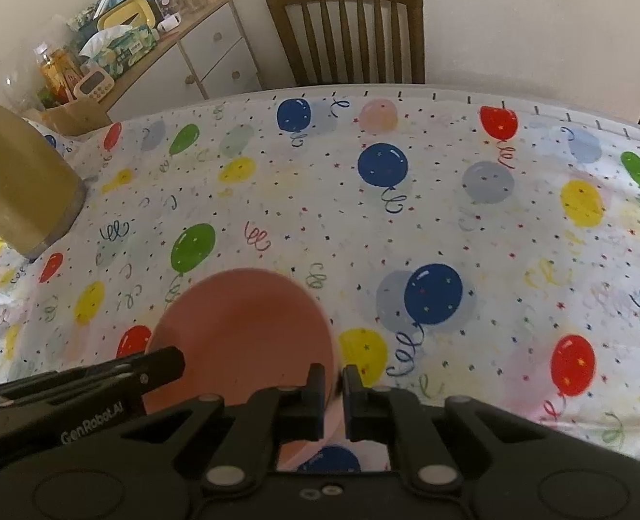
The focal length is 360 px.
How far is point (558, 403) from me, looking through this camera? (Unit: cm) about 17.3 centimeters
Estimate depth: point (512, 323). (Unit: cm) about 20.9 centimeters
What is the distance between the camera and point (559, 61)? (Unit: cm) about 76.3 centimeters
